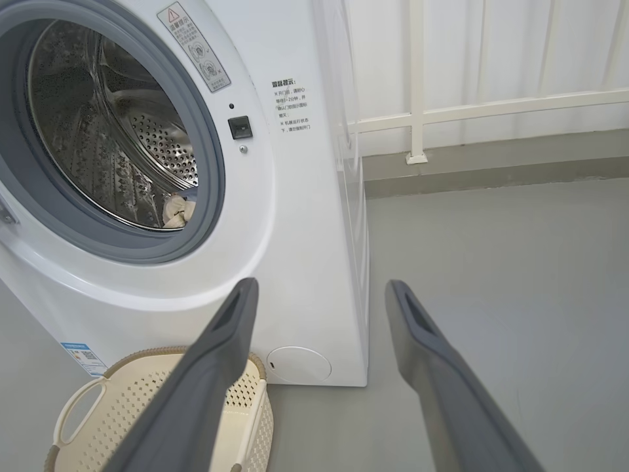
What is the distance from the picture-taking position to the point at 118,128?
0.711m

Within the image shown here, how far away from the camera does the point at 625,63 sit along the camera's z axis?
95.2 centimetres

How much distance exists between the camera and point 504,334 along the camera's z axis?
0.579 metres

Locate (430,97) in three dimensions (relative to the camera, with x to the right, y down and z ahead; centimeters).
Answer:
(38.9, -46.3, 106.9)

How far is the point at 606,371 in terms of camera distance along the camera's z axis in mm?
485

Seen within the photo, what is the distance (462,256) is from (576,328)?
0.883 feet

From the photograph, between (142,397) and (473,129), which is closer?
(142,397)

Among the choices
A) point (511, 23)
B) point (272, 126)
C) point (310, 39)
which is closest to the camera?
point (310, 39)

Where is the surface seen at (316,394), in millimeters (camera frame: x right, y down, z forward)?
(5, 276, 552)

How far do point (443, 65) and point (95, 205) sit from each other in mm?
1041

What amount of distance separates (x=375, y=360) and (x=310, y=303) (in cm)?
23.4

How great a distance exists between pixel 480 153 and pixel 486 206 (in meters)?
0.276

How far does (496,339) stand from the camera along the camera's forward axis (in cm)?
57.5

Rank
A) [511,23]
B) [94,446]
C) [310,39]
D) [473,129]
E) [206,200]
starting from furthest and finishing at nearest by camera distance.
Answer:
[473,129]
[511,23]
[94,446]
[206,200]
[310,39]

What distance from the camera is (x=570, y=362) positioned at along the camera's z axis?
510 mm

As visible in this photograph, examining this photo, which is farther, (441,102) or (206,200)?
(441,102)

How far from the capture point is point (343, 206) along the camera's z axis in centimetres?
35.9

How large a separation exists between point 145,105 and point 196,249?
1.435 feet

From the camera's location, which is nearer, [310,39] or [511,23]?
[310,39]

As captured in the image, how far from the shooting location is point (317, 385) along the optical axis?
22.31 inches

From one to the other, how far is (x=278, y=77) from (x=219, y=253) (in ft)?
0.801

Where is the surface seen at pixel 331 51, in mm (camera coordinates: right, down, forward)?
(18, -185, 319)

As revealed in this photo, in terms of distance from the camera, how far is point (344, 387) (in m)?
0.554
